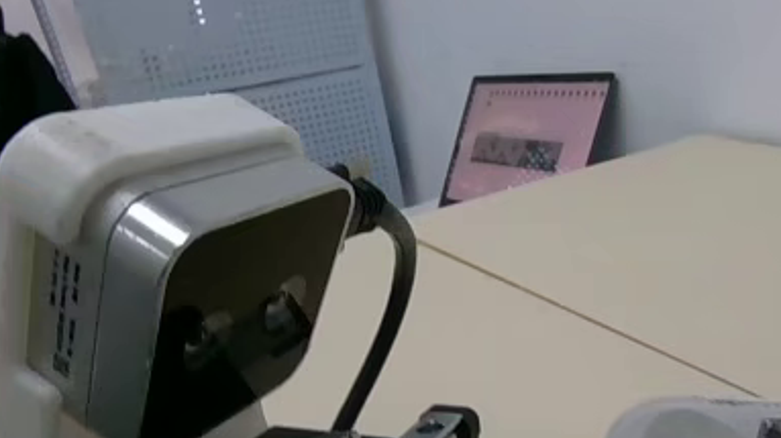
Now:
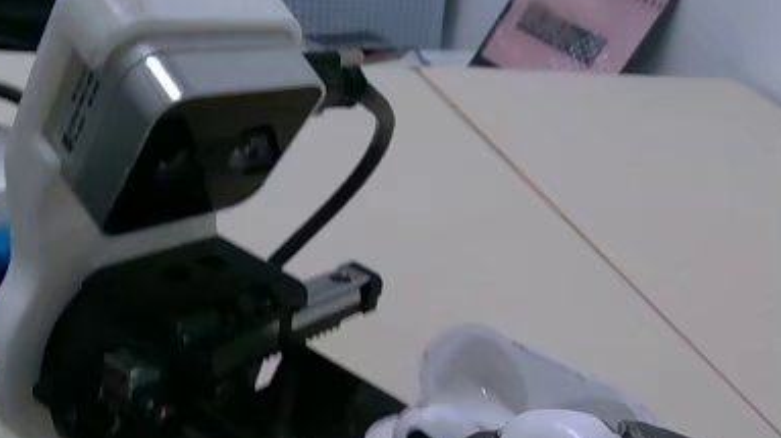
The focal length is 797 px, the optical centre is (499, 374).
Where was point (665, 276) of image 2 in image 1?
[727, 343]
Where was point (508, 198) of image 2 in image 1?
[532, 321]
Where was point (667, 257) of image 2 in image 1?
[720, 324]
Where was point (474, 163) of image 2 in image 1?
[483, 298]
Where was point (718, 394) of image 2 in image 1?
out of view
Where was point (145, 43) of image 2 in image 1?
moved
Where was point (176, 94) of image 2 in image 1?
moved
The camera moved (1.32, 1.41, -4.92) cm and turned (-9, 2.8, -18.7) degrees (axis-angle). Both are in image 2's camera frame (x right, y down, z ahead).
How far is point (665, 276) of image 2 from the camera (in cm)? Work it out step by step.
Same point in image 1: (727, 343)
Lens distortion: small
With the camera's turn undone = (727, 343) rotated by (9, -2.8, 18.7) degrees = (706, 288)
Shift in x = 706 - 665 = 41 px
Pixels from centre = 706 - 499 = 207 px
Depth = (focal length * move right - pixels from centre * move ahead) / shift = (797 * 1.32 - 207 * (-4.92)) / 41 = (1052.04 - (-1018.44)) / 41 = 2070.48 / 41 = 50.5 cm
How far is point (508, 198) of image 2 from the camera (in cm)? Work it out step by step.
Same point in image 1: (532, 321)
Lens distortion: small
With the camera's turn undone = (532, 321) rotated by (9, -2.8, 18.7) degrees = (530, 203)
Shift in x = 530 - 508 = 22 px
Pixels from centre = 530 - 499 = 31 px
Depth = (focal length * move right - pixels from centre * move ahead) / shift = (797 * 1.32 - 31 * (-4.92)) / 22 = (1052.04 - (-152.52)) / 22 = 1204.56 / 22 = 54.8 cm
